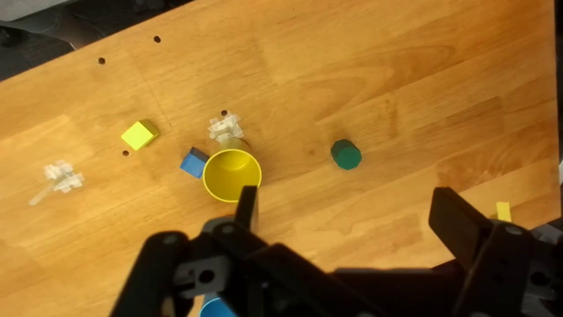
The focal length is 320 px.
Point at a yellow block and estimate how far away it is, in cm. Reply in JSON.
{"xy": [139, 134], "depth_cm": 44.9}
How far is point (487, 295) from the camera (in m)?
0.076
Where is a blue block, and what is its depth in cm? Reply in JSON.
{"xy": [193, 163], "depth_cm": 47.4}
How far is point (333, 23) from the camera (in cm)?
45.2
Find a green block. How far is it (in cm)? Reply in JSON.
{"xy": [346, 155], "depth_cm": 48.6}
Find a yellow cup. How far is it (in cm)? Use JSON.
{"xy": [231, 175], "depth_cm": 49.8}
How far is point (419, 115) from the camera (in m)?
0.520
